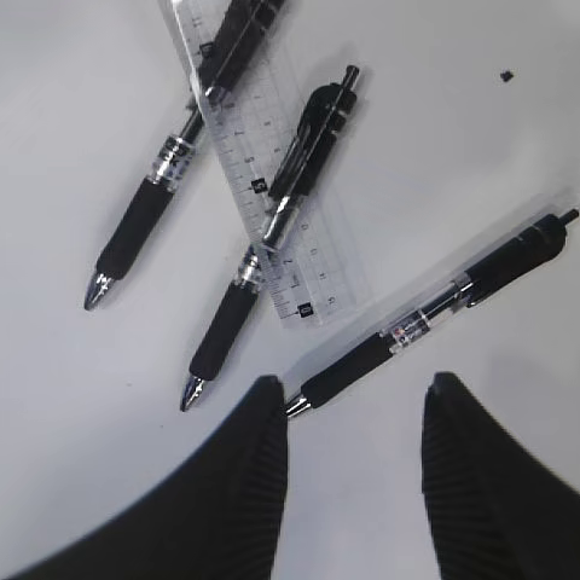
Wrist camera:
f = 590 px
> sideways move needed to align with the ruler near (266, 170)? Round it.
Left 0.03 metres
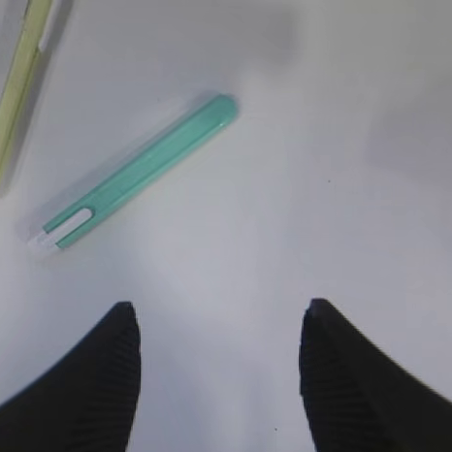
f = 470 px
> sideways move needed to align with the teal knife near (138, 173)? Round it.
Left 0.04 metres
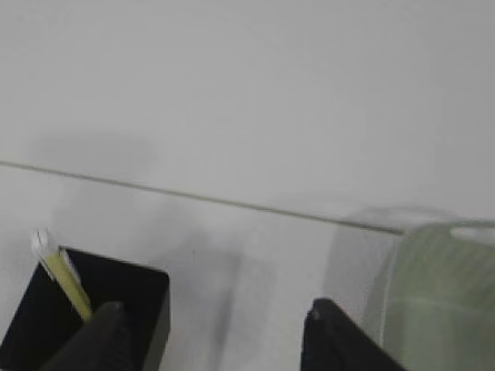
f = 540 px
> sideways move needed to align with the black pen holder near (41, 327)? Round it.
Left 0.10 metres
